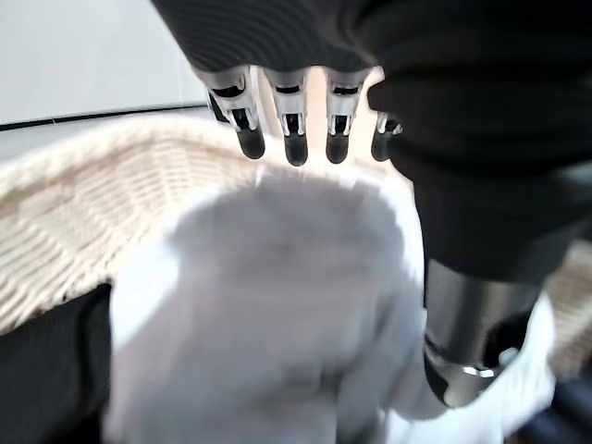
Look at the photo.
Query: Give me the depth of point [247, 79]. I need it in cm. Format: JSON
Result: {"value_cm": 11.1}
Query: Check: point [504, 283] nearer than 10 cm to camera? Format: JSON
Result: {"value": true}
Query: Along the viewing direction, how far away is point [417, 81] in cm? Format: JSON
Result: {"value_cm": 5.1}
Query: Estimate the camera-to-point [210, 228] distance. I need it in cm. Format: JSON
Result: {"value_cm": 18.4}
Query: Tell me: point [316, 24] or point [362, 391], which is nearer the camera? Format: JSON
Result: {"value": "point [316, 24]"}
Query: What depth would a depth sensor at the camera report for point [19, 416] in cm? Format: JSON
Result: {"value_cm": 15.1}
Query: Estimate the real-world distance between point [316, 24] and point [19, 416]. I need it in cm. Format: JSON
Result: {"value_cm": 22.6}
